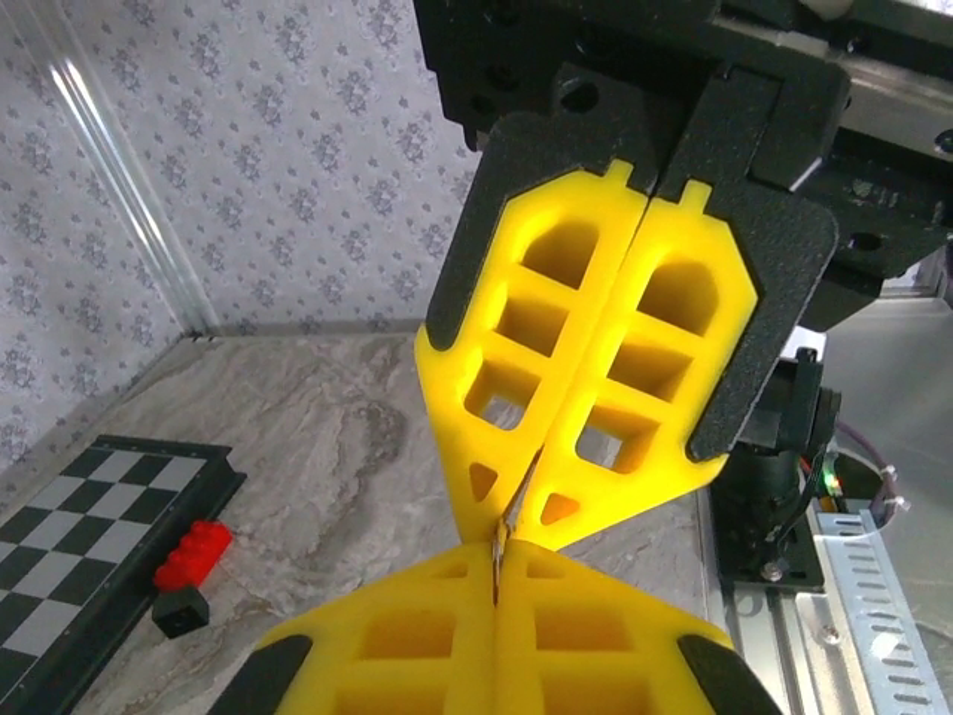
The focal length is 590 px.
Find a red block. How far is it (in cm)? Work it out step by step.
Position in the image: (200, 550)
Opposite edges: (178, 547), (209, 571)
Apparent size = sqrt((209 - 178)^2 + (571 - 547)^2) = 39 px
Real size ≈ 3.5 cm
Distance from the camera = focal length * real size / apparent size = 590 * 3.5 / 39 = 52.9 cm
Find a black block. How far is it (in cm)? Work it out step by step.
Position in the image: (180, 611)
Opposite edges: (173, 592), (188, 632)
Apparent size = sqrt((188 - 173)^2 + (632 - 592)^2) = 43 px
Real size ≈ 3.5 cm
Distance from the camera = focal length * real size / apparent size = 590 * 3.5 / 43 = 48.0 cm
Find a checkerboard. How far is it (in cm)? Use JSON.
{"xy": [84, 547], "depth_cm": 50.5}
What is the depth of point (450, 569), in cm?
8.1
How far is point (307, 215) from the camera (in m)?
0.797
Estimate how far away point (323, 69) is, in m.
0.677
